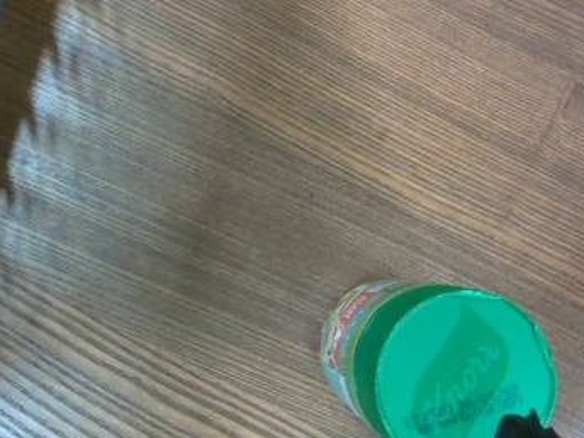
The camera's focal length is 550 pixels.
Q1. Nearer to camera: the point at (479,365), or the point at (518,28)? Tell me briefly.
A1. The point at (479,365).

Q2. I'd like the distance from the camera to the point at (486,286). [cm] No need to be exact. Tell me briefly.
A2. Approximately 29 cm.

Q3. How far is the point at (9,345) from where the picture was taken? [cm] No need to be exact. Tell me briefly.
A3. 25 cm, roughly.

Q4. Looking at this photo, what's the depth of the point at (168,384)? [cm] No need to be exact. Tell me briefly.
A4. Roughly 26 cm from the viewpoint.

